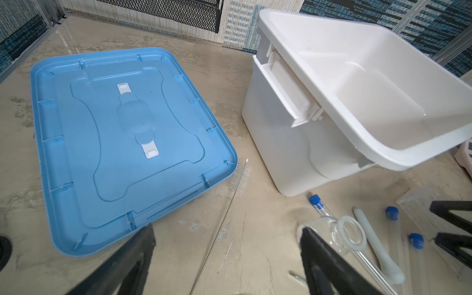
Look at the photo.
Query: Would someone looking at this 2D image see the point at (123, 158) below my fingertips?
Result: no
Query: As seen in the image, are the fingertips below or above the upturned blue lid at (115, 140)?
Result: below
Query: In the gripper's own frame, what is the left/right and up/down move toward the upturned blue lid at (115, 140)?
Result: 0.170 m left, then 0.025 m down
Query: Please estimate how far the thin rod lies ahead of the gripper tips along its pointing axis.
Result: 0.124 m
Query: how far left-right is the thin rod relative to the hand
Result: 0.007 m right
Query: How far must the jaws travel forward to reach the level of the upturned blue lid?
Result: 0.172 m
